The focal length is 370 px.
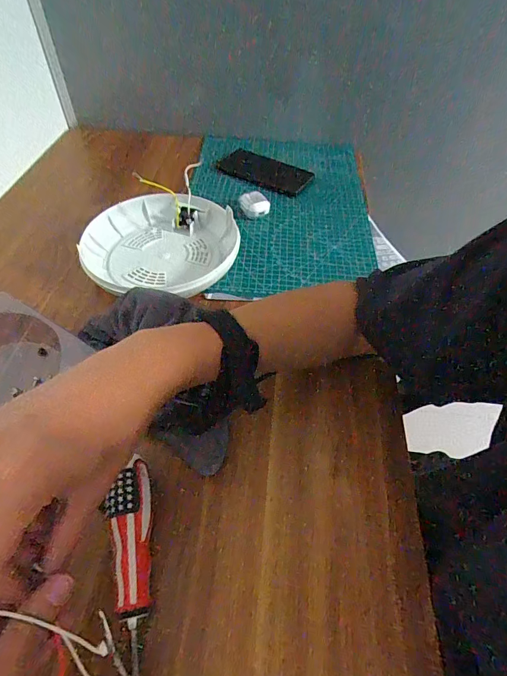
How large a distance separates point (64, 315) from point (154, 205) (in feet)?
0.703

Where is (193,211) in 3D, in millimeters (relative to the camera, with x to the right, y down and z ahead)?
(-88, -188, 550)

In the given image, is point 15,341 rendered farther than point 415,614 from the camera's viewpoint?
Yes

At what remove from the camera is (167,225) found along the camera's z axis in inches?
22.67

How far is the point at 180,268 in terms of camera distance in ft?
1.632

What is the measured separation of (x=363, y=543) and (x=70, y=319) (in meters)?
0.395

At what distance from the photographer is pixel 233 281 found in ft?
1.608

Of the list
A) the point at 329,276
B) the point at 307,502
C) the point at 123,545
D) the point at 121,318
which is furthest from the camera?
the point at 329,276

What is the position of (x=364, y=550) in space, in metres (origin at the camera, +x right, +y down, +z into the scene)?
(0.093, 0.178, 0.310)

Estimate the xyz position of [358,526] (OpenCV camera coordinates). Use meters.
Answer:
(0.091, 0.163, 0.322)

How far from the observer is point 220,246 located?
521 mm

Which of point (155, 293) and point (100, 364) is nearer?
point (100, 364)

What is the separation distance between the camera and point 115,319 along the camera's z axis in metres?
0.392

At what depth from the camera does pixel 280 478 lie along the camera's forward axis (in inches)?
13.32

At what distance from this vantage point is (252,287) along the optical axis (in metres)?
0.490

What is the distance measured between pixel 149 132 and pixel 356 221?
0.440 m

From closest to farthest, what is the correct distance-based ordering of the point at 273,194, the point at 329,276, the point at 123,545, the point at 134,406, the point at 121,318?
the point at 134,406 < the point at 123,545 < the point at 121,318 < the point at 329,276 < the point at 273,194

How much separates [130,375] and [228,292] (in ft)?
0.866

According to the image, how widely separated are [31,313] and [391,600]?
42.2cm

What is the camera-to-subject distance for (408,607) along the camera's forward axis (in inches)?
11.30

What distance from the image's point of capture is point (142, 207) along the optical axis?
1.807 feet

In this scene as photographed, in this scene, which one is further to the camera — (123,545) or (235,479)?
(235,479)

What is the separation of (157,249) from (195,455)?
308 mm
